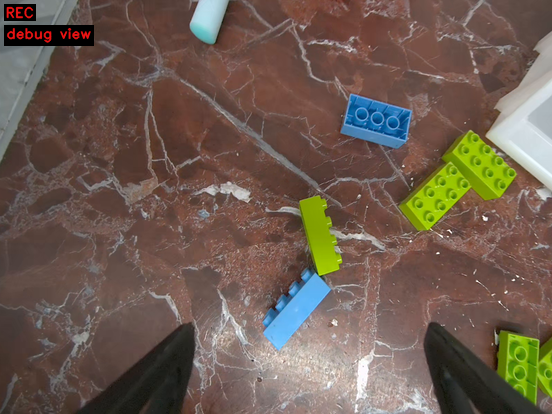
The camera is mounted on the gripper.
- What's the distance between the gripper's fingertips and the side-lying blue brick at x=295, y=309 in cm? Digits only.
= 10.7
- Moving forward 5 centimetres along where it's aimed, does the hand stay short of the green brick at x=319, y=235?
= yep
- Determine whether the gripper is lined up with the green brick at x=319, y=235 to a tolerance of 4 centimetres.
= yep
